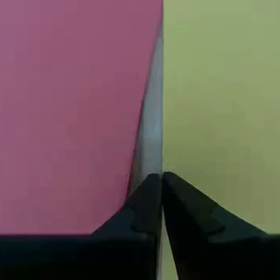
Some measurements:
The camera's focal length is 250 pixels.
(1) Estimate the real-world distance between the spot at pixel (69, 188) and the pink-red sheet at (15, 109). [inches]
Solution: Around 1.6 inches, point to point.
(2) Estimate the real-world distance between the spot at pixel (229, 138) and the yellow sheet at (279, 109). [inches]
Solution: Around 0.9 inches, point to point.
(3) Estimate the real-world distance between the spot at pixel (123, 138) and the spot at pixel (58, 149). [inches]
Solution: Around 1.1 inches, point to point.
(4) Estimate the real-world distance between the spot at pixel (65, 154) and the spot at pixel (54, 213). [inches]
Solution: Around 0.9 inches, point to point.
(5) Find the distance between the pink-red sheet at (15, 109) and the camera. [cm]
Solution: 10.5 centimetres or so.
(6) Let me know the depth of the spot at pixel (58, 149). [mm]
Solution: Somewhere near 102 millimetres.
